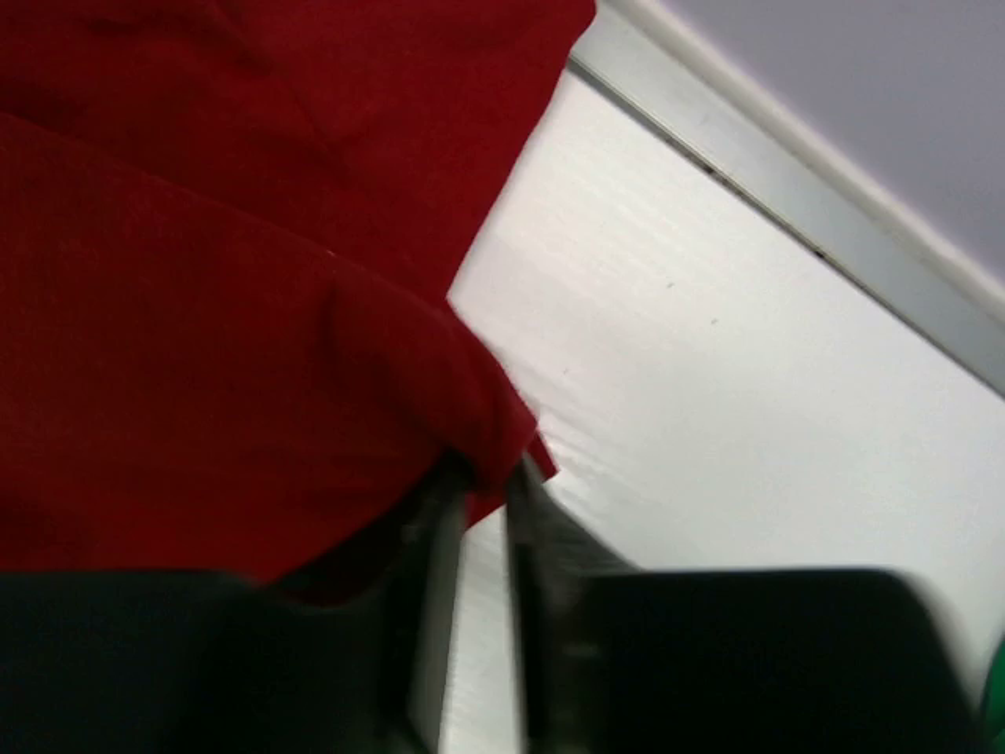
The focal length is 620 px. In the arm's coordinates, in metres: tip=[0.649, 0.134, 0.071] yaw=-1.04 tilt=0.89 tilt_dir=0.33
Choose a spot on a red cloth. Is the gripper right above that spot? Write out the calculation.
Red cloth: pixel (500, 421)
Where the gripper would land: (483, 461)
Gap right in the picture ≈ 0.005 m
Gap up in the picture ≈ 0.009 m
Picture right, in the arm's axes = (cos(yaw), sin(yaw)) = (cos(-1.04), sin(-1.04)) = (0.506, -0.862)
Picture up, in the arm's axes = (-sin(yaw), cos(yaw)) = (0.862, 0.506)
Move = gap right × picture right + gap up × picture up = 0.005 × (0.506, -0.862) + 0.009 × (0.862, 0.506) = (0.010, 0.000) m
New position = tip + move = (0.649, 0.134) + (0.010, 0.000) = (0.659, 0.134) m
Distance to move = √(0.010² + 0.000²) = 0.010 m
Lined up (within 0.02 m)? 0.010 < 0.02, so yes
